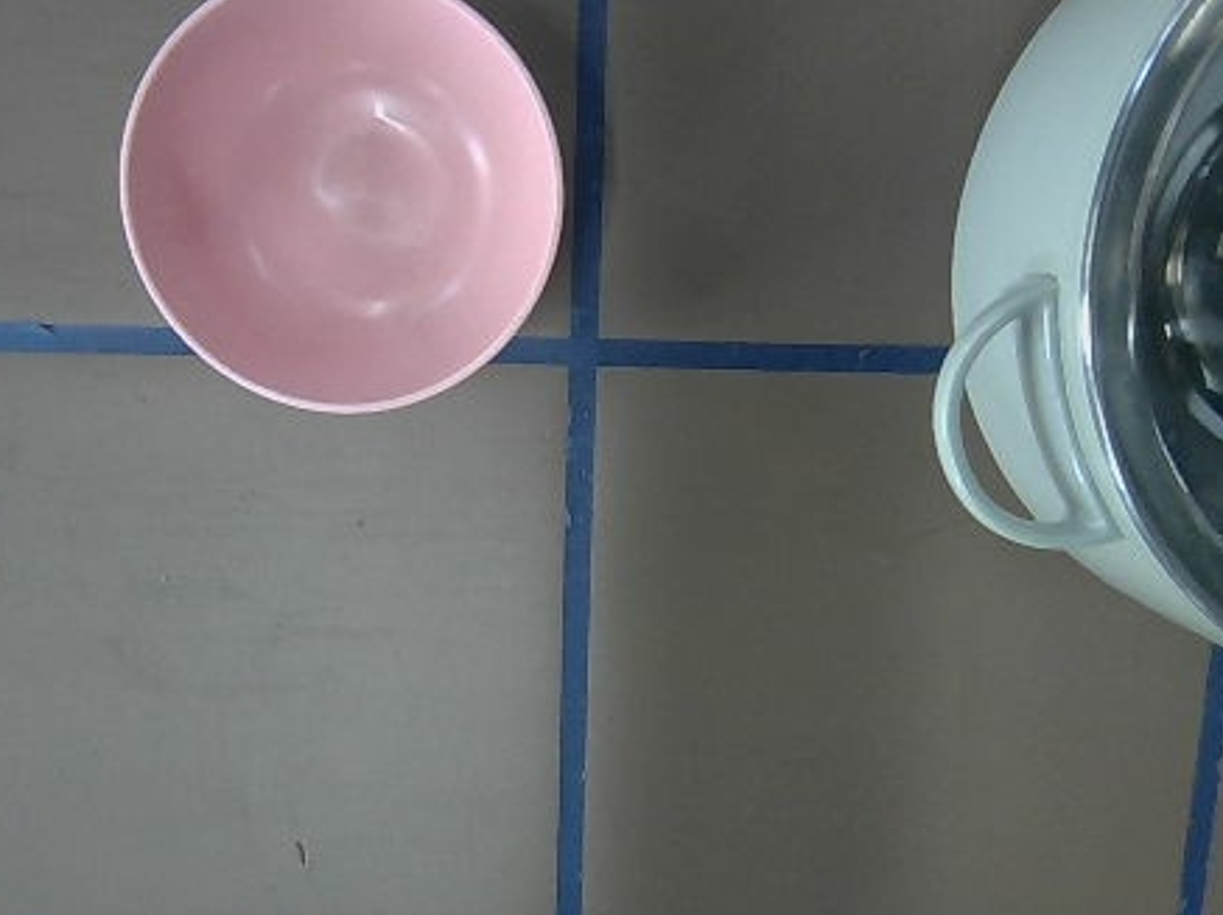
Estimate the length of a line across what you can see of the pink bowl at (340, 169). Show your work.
True size ≈ 13.5 cm
Edges: (121, 186), (561, 186)
Size in the image = 561 - 121 = 440 px
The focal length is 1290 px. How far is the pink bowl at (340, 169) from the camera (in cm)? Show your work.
Distance = focal length × true size / size in the image = 1290 × 13.5 / 440 = 39.6 cm
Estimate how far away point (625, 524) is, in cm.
47.2
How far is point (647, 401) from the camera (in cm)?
46.3
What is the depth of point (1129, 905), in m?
0.500
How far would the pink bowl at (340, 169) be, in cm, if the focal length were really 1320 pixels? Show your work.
Distance = focal length × true size / size in the image = 1320 × 13.5 / 440 = 40.5 cm
